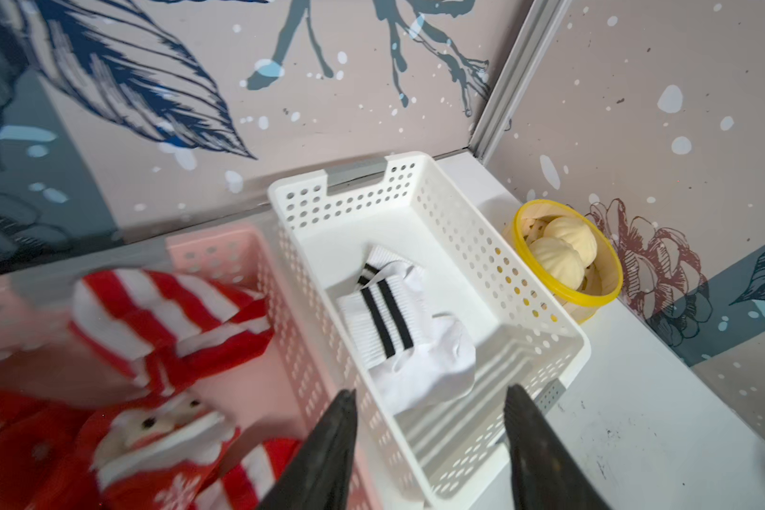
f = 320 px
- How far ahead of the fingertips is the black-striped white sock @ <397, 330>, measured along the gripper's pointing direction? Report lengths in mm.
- 162 millimetres
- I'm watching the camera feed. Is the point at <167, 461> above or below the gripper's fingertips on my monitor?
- Below
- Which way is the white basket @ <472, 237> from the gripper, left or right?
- Right
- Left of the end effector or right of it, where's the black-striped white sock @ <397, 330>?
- Left
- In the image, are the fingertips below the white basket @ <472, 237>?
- Yes
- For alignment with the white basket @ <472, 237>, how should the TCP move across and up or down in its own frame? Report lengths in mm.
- Right by 56 millimetres, down by 111 millimetres
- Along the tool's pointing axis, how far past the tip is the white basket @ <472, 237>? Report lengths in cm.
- 28.5 centimetres
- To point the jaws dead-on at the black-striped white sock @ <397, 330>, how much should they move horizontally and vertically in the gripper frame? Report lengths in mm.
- Left by 28 millimetres, down by 135 millimetres
